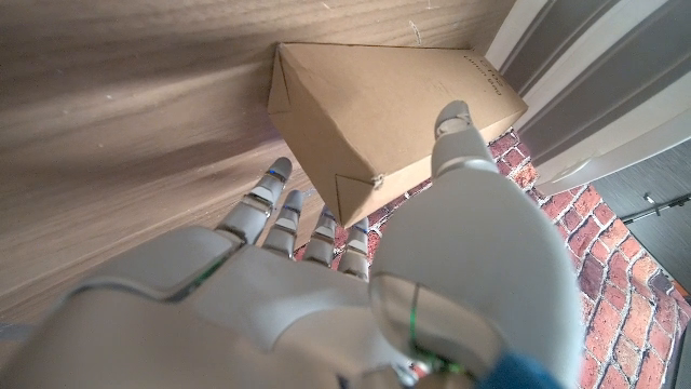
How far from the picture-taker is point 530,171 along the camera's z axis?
92.2 centimetres

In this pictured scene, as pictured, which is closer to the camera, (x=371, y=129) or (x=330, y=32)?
(x=371, y=129)

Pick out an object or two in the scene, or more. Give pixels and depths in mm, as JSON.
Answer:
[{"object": "brown cardboard packing box", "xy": [377, 108], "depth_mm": 150}]

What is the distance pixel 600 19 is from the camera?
0.722 ft

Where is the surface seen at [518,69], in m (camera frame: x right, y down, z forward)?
(0.211, -0.154, 0.300)

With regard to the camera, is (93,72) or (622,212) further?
(622,212)

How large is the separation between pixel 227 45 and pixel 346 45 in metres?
0.08

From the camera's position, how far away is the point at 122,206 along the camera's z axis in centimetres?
16.3

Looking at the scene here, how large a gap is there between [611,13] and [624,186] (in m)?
2.12

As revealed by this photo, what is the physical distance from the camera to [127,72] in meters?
0.11

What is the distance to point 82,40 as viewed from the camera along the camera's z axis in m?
0.09

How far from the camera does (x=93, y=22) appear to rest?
0.294 ft

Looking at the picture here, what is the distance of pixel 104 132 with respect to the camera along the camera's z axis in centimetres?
12.1

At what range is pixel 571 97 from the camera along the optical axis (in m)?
0.26

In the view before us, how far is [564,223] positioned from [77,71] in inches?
45.73

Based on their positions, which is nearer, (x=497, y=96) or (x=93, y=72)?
(x=93, y=72)

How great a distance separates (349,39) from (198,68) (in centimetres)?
10.1

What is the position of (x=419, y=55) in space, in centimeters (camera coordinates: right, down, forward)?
(6.3, -12.3, 21.7)
